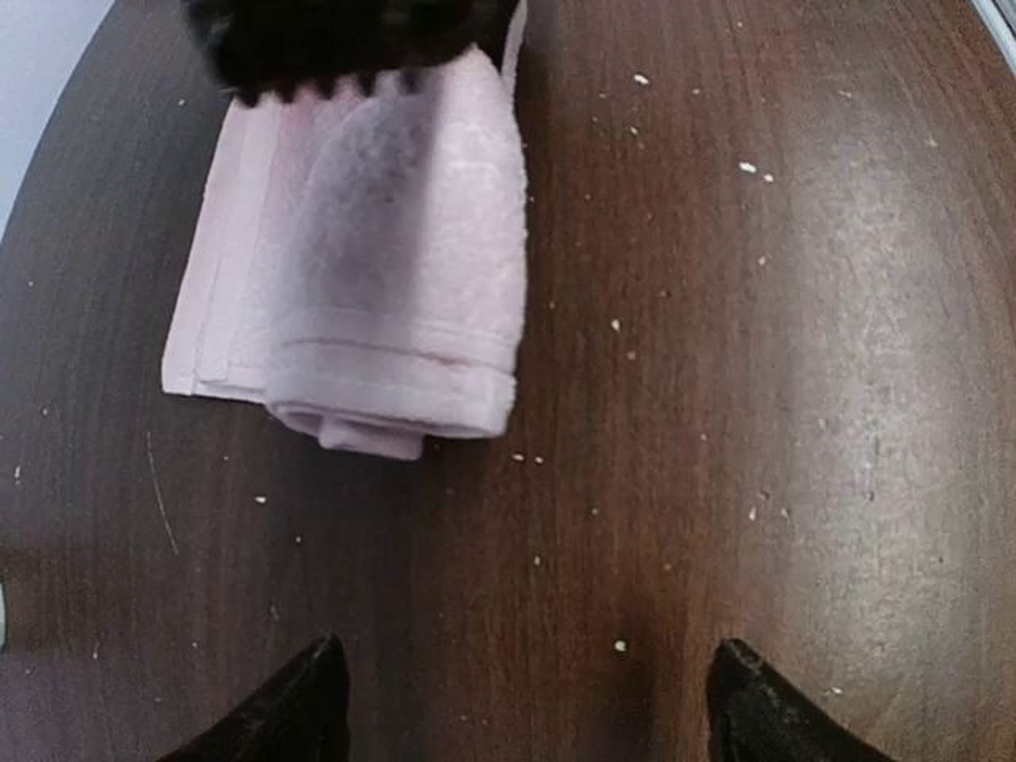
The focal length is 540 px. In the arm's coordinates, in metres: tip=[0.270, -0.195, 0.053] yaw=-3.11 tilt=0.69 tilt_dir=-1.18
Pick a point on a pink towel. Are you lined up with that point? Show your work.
Pink towel: at (351, 300)
Going straight down, the gripper lands at: (572, 628)
Gap right in the image ≈ -0.033 m
Gap up in the image ≈ 0.074 m
Image right, in the arm's axes = (cos(yaw), sin(yaw)) = (cos(-3.11), sin(-3.11)) = (-1.000, -0.032)
Image up, in the arm's axes = (-sin(yaw), cos(yaw)) = (0.032, -1.000)
Move = gap right × image right + gap up × image up = -0.033 × (-1.000, -0.032) + 0.074 × (0.032, -1.000) = (0.035, -0.073) m
New position = tip + move = (0.270, -0.195) + (0.035, -0.073) = (0.305, -0.268) m
Distance to move = √(0.035² + (-0.073)²) = 0.081 m
Lined up (within 0.02 m)? 0.081 ≥ 0.02, so no
